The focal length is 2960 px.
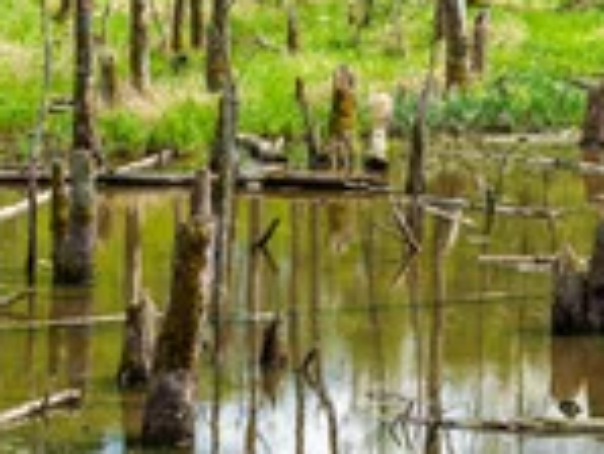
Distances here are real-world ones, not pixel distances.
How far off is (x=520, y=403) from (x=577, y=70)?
21445 mm

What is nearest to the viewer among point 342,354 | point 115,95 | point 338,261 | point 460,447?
point 460,447

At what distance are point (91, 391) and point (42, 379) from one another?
20.2 inches

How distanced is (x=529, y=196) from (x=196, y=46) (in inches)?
473

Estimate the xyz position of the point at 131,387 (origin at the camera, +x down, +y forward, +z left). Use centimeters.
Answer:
(78, 1462, 82)

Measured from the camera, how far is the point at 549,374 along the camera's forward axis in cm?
1519

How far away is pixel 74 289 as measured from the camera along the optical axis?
18.2 m

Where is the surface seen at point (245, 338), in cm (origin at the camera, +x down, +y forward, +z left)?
(61, 1624, 31)

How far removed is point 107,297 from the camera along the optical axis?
18.2 m

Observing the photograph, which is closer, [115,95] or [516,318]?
[516,318]

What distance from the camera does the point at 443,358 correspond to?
623 inches

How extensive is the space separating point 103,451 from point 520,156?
46.9 ft

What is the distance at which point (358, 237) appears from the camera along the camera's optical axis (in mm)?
21345

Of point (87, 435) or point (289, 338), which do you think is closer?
point (87, 435)

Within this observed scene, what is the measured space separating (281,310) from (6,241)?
3871 mm

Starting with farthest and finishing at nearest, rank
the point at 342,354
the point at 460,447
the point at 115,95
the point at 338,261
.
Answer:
the point at 115,95 > the point at 338,261 > the point at 342,354 > the point at 460,447

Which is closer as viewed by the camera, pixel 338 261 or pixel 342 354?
pixel 342 354

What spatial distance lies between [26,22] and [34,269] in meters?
20.5

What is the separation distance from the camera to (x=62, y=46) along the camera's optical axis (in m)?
35.0

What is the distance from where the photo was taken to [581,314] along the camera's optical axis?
16026mm

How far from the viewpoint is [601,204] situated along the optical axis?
76.8 ft

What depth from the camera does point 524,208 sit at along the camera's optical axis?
22.3 m

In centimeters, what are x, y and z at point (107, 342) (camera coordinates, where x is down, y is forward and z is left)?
(63, 1627, 105)
